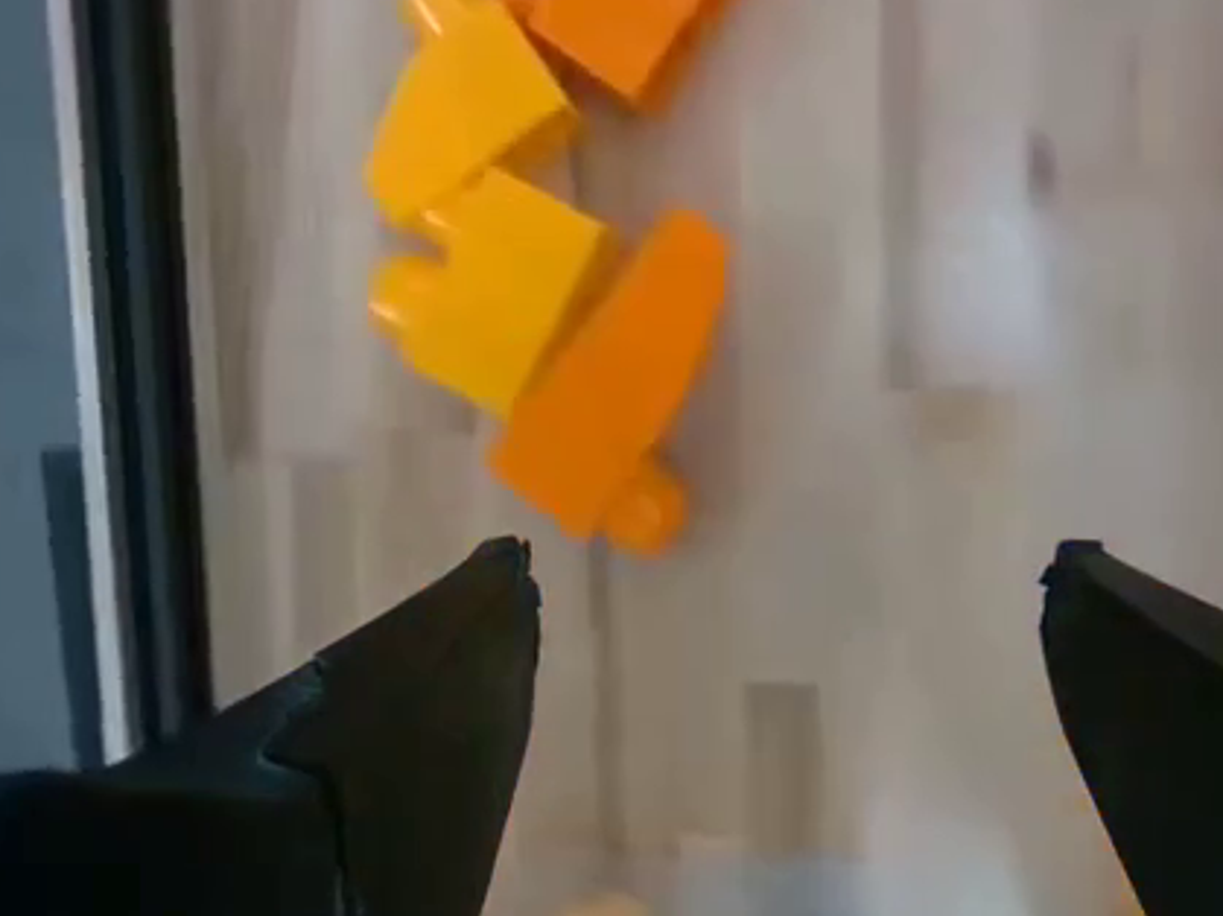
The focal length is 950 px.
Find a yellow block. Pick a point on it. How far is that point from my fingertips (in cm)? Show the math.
Where the fingertips would meet: pixel (796, 582), depth: about 11.0 cm
Yellow block: pixel (477, 307), depth: about 27.4 cm
Ahead = object depth - fingertip depth = 27.4 - 11.0 = 16.4 cm
Right of the fingertips: about -7.7 cm
Down from the fingertips: about -5.1 cm
Straight-line distance = sqrt(ahead^2 + right^2 + down^2) = sqrt(16.4^2 + (-7.7)^2 + (-5.1)^2) = 18.8 cm
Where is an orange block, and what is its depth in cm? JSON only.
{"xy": [593, 412], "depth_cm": 27.3}
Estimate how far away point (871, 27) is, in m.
0.289
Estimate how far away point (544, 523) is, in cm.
31.0
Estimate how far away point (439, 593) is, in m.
0.090
